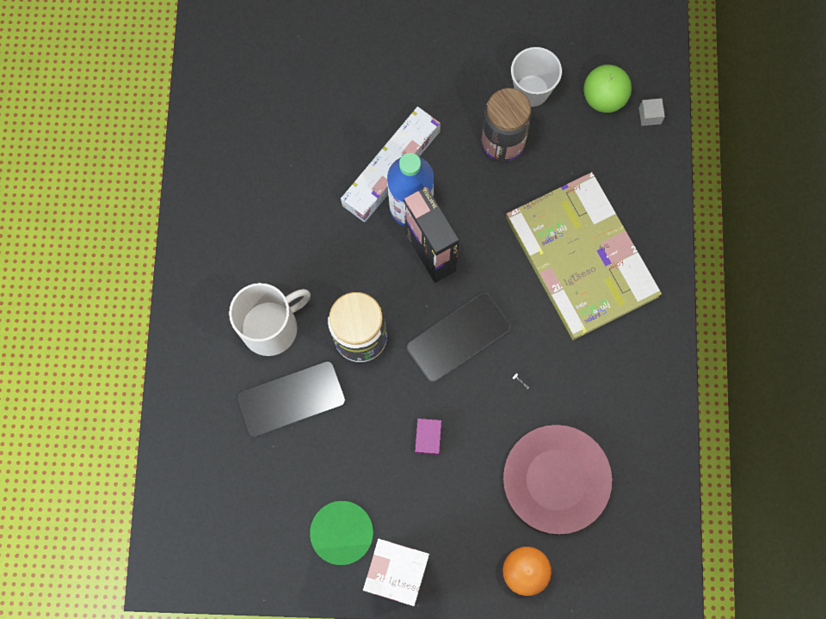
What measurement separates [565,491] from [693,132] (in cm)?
128.9

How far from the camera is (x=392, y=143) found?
178.7 centimetres

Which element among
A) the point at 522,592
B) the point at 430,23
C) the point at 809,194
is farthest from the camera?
the point at 809,194

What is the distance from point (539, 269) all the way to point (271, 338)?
0.432m

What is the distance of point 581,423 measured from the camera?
5.645ft

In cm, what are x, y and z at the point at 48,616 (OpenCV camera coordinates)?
(-79.0, 66.7, 244.1)

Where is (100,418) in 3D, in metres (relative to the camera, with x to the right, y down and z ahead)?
(-0.706, 0.246, 2.540)

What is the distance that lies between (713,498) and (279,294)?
126.6cm

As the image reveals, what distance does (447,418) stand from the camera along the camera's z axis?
1.724 meters

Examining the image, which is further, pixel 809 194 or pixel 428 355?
pixel 809 194

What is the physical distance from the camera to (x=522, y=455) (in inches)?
66.85

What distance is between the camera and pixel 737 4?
2553 mm

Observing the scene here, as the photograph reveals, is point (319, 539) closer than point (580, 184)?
Yes

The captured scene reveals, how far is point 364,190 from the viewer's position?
176.9 centimetres

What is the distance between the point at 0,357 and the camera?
101.37 inches

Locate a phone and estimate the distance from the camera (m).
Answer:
(291,399), 1.725 m

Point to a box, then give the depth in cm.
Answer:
(396, 572), 148.3 cm

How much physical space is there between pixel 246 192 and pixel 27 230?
3.442 feet

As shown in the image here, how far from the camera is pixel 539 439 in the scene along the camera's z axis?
170.3 cm
